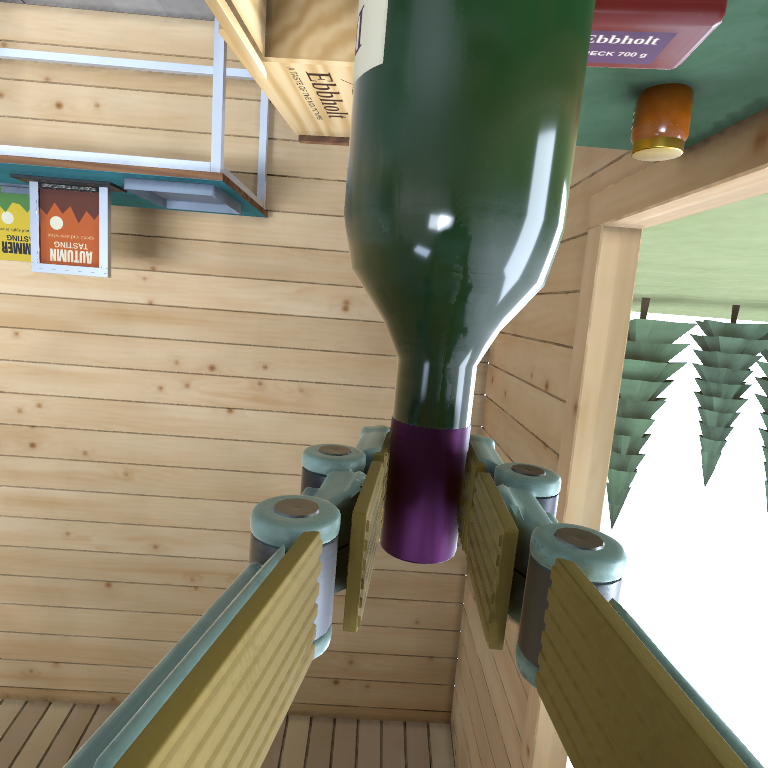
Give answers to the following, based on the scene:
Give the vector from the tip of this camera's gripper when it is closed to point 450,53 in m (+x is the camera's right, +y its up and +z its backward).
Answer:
(0.003, 0.129, 0.052)

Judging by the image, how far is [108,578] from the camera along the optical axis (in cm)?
247.5

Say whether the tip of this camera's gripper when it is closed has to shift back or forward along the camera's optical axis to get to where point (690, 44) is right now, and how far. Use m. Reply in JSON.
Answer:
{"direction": "forward", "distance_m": 0.242}

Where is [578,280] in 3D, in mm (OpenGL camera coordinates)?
(504, 268, -1364)

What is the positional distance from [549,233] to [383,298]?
55 mm

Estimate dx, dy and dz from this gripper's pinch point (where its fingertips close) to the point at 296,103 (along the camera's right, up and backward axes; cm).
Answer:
(-13.8, 43.3, -54.4)

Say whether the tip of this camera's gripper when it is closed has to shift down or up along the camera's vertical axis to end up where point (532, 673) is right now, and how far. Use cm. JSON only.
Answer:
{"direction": "down", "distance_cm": 2.7}

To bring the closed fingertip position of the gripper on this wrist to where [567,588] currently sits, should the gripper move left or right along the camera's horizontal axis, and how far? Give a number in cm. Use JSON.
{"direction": "right", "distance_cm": 2.1}

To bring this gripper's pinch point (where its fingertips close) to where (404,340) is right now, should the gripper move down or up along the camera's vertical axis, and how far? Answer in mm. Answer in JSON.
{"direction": "up", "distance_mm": 53}

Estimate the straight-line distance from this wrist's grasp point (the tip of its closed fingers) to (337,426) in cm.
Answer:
220.6

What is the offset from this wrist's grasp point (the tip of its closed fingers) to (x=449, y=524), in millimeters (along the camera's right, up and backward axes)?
(9, -12, 5)

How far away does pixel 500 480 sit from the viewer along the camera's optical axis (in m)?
0.17

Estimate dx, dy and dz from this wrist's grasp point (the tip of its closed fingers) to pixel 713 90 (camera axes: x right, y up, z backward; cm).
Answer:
(38.9, 39.9, -45.0)

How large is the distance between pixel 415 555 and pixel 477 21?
0.546ft

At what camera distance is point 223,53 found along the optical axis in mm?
1524

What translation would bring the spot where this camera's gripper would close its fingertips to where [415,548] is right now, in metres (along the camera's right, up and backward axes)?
(-0.004, -0.020, 0.007)

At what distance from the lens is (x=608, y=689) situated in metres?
0.09

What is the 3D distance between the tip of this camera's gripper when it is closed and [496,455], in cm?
2.9

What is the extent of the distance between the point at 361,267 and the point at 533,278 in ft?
0.18

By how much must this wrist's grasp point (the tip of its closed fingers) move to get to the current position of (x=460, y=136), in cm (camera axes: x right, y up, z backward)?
(0.6, 10.7, 5.0)
